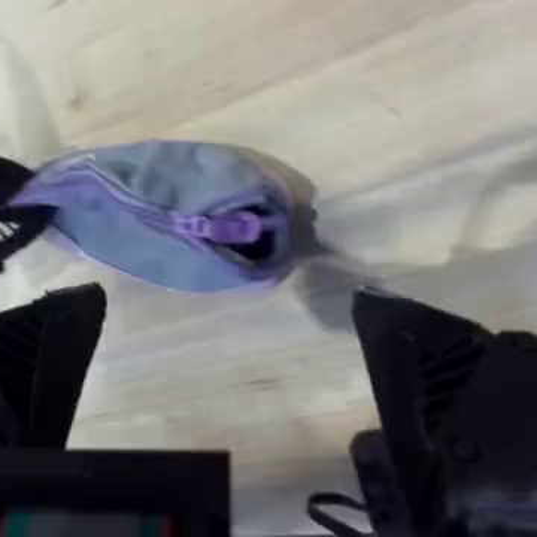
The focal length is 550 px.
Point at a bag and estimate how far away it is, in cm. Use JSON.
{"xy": [173, 211], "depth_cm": 32.9}
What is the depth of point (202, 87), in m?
0.39
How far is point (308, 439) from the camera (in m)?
0.39
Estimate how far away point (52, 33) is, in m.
0.45
